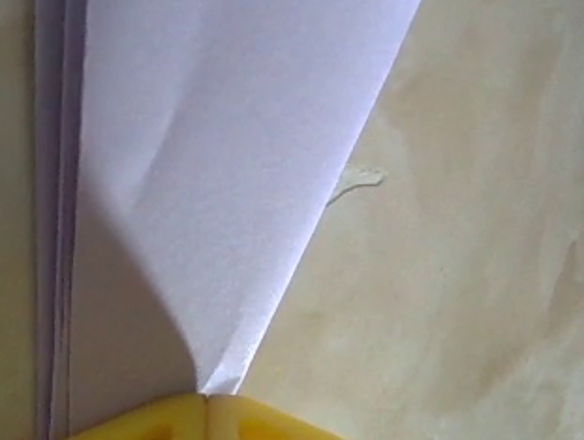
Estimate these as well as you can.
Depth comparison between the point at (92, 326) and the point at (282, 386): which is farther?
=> The point at (282, 386).
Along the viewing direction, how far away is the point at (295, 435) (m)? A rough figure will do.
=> Approximately 0.08 metres.
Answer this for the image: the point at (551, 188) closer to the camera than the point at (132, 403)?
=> No.
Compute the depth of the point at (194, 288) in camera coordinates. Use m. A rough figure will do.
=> Approximately 0.09 metres.
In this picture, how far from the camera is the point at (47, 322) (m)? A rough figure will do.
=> Approximately 0.08 metres.
